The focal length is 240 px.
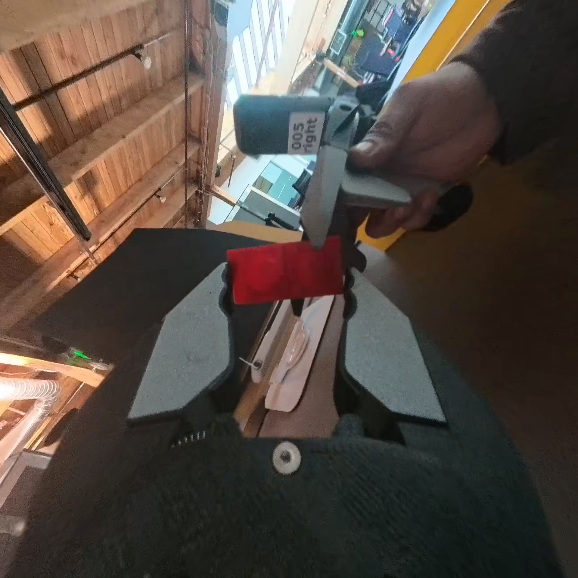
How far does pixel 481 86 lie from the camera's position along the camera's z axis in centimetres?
16.0

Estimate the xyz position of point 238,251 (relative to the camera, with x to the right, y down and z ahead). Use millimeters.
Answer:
(-28, -20, 133)

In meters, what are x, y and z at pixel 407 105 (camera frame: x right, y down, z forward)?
(0.077, -0.119, 0.158)

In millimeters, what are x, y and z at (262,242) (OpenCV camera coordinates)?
(-50, -87, 456)

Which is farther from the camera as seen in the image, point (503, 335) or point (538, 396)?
point (503, 335)

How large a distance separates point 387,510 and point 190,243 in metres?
0.508

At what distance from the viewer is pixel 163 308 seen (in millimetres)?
391

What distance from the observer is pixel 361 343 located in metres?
0.082

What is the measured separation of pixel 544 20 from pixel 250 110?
0.629ft

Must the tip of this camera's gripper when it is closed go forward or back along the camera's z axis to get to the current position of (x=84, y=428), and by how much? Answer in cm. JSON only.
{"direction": "back", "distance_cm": 9.4}

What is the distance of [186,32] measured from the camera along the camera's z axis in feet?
10.690

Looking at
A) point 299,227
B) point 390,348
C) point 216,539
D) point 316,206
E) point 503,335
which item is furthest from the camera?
point 299,227

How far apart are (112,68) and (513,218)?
4.265 meters

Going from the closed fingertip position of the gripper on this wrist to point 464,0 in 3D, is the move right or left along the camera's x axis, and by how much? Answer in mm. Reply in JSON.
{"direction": "right", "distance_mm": 221}

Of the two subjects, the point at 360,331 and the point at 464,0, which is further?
the point at 464,0

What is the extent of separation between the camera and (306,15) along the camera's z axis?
15.487ft

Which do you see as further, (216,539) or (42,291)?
(42,291)

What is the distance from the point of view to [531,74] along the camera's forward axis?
153 millimetres

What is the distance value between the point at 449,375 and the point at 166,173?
5.566 meters

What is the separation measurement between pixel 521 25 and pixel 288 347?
0.487m

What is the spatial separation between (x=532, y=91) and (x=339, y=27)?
6.766 m

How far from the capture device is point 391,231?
0.646 feet

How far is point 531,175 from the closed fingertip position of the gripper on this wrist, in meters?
0.214

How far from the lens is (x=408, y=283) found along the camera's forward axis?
270 millimetres

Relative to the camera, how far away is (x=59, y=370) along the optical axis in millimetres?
3467

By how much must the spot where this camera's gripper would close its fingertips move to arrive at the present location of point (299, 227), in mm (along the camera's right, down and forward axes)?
(49, -256, 918)

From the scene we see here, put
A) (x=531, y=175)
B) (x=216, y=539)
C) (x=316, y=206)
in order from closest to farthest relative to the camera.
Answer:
(x=216, y=539) < (x=316, y=206) < (x=531, y=175)
